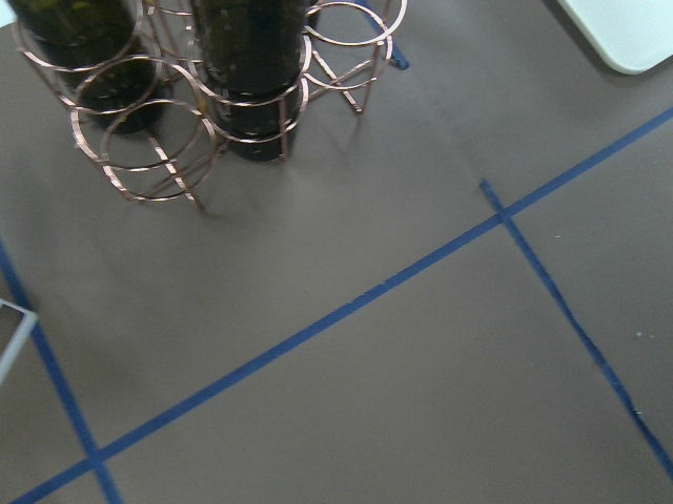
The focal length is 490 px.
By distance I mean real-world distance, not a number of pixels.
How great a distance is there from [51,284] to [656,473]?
537 mm

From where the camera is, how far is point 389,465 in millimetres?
395

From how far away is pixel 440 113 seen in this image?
1.544ft

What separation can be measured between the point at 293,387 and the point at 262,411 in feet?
0.100

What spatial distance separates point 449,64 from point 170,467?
0.439 m

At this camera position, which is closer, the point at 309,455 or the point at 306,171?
the point at 309,455

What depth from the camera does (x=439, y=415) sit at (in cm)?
40.9

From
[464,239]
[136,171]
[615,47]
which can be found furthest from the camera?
[615,47]

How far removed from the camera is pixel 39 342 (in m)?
0.382

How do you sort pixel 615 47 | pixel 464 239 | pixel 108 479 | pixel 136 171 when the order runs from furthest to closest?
1. pixel 615 47
2. pixel 464 239
3. pixel 136 171
4. pixel 108 479

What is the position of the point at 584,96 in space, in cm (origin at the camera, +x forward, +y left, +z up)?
(49.5, -25.1, 16.1)

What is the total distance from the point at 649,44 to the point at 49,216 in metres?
0.610

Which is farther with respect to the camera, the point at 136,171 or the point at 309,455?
the point at 136,171

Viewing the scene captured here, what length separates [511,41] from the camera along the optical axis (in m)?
0.498

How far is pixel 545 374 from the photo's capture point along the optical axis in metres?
0.429

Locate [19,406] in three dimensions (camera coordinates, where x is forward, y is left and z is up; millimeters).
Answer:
(371, 242, -116)

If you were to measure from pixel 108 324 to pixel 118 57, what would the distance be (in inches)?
8.11

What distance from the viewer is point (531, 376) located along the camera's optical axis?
427mm

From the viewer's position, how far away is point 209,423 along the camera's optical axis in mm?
385

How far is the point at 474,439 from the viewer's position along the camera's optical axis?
1.342 ft

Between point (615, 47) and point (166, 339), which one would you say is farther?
point (615, 47)

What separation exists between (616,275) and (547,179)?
4.37 inches

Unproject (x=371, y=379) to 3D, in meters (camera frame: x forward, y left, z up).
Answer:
(0.408, -0.029, -0.104)
